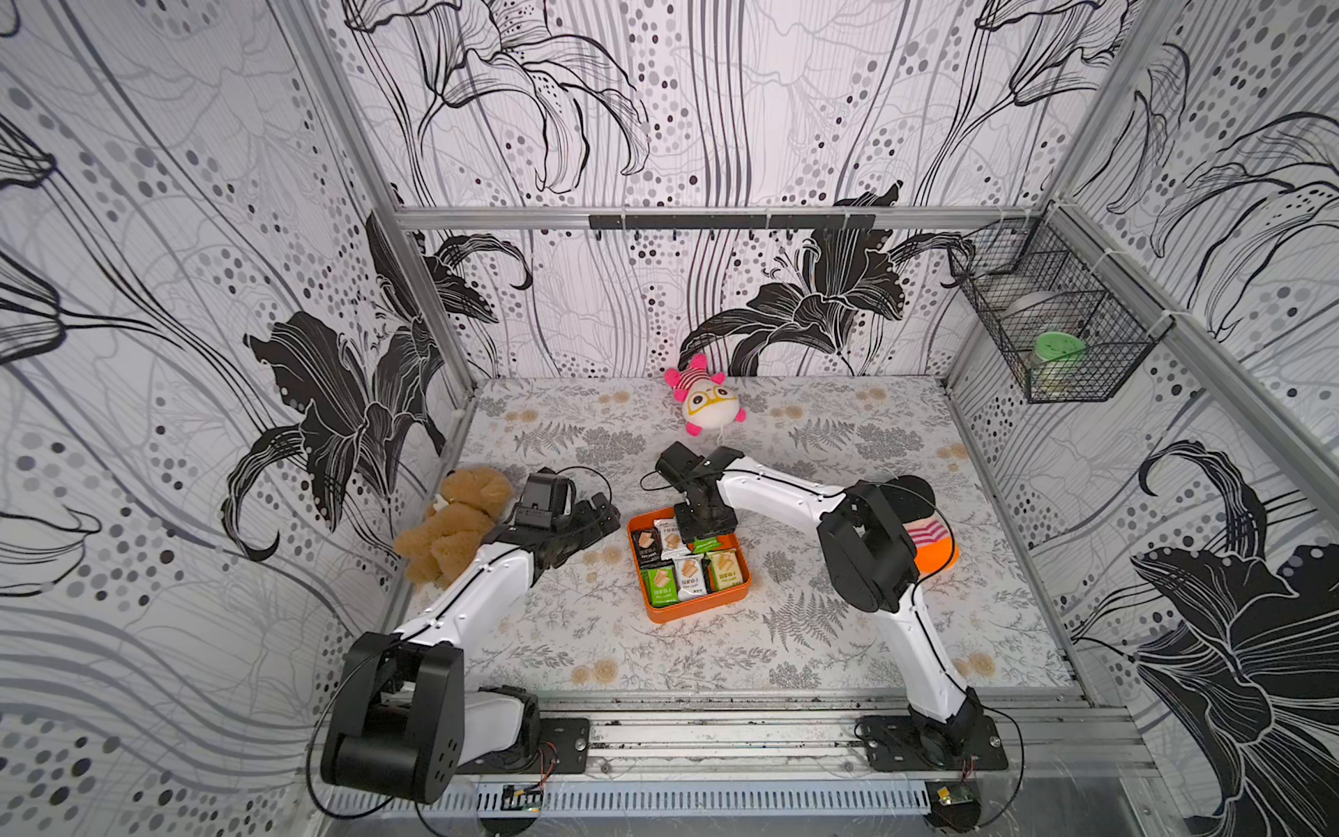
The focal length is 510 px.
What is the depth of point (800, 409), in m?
1.186
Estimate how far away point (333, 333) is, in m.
0.801
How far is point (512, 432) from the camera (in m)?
1.145
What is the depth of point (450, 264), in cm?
102.3
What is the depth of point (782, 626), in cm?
87.0
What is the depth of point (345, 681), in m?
0.423
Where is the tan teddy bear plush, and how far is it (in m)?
(472, 496), 0.930 m
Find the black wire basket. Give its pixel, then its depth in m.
(1070, 323), 0.826 m
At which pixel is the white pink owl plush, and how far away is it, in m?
(706, 402), 1.098 m
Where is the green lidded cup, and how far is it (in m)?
(1057, 351), 0.803 m
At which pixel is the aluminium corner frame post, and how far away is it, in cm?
(412, 266), 99.5 cm
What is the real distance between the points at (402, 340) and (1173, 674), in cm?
137.1
